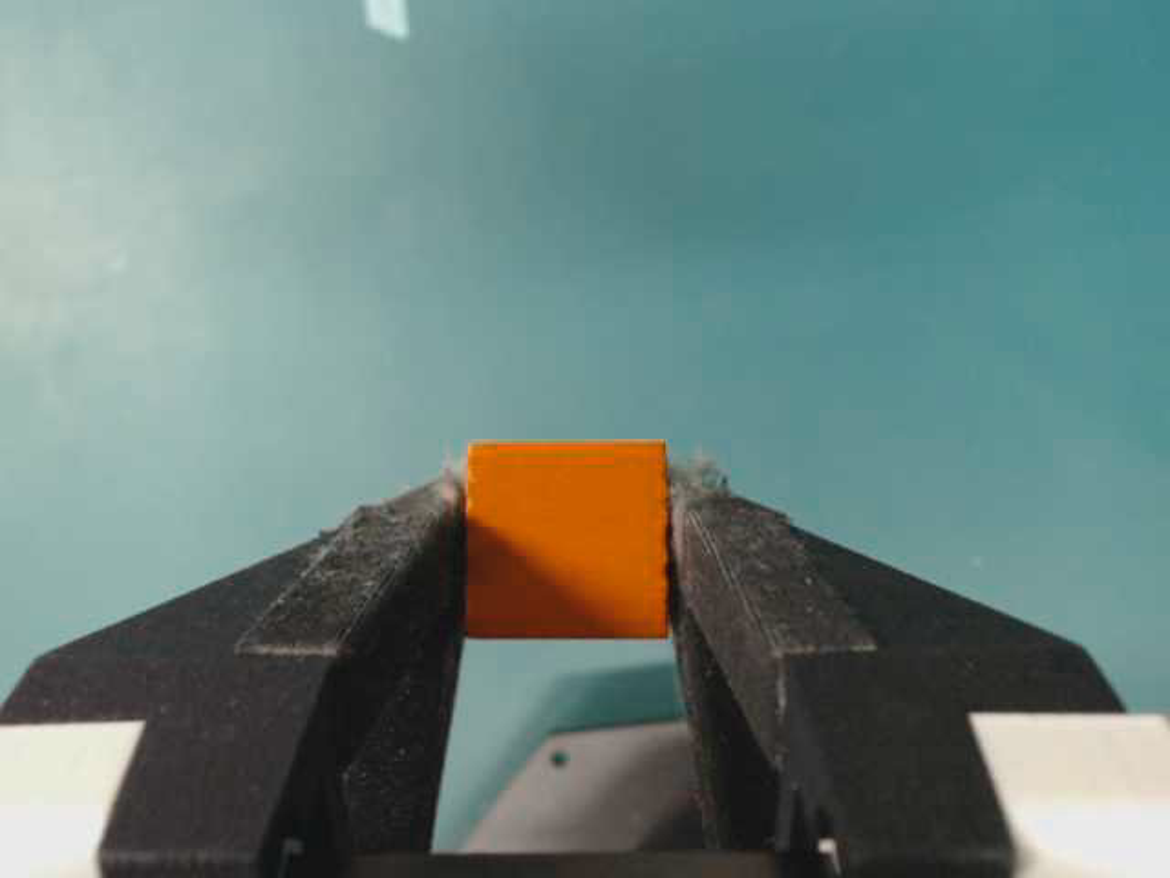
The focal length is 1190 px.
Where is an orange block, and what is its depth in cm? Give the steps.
Location: (567, 516)
Endpoints: (467, 539), (666, 539)
Span in pixels = 666 - 467 = 199 px
Real span ≈ 2.3 cm
Depth = focal length · real span / span in pixels = 1190 · 2.3 / 199 = 13.8 cm
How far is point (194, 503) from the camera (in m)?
0.384
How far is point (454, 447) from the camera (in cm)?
37.8
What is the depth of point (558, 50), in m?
0.385
